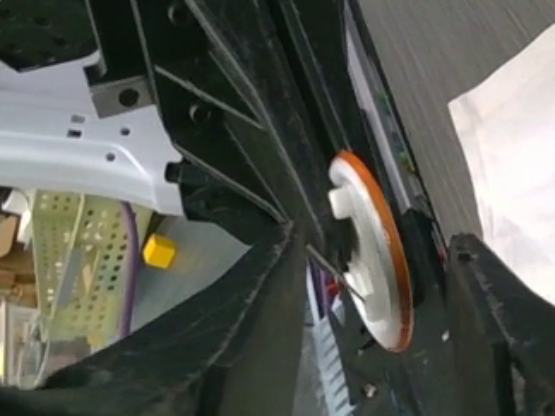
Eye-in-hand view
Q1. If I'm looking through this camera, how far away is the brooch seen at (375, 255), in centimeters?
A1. Somewhere near 14.8 cm.

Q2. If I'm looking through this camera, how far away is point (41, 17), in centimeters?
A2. Somewhere near 31.0 cm.

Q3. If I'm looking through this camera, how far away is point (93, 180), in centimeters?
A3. Somewhere near 46.9 cm.

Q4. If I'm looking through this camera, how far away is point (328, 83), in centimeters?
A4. Somewhere near 16.8 cm.

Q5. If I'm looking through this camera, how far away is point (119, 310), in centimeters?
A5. Somewhere near 95.7 cm.

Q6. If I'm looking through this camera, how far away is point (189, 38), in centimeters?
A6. Somewhere near 20.1 cm.

